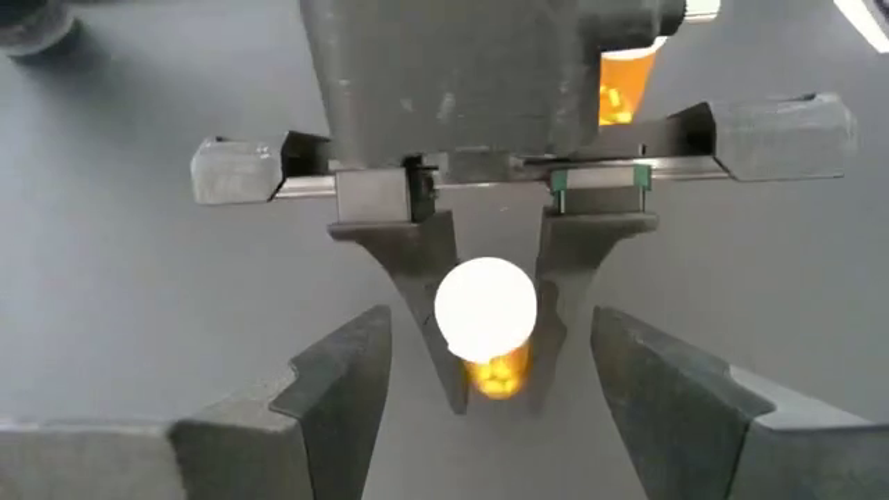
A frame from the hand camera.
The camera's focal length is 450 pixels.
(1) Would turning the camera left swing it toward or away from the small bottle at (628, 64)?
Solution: away from
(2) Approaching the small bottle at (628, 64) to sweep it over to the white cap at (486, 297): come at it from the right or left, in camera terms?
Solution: right
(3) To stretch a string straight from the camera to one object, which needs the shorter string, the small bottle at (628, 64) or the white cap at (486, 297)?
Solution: the white cap
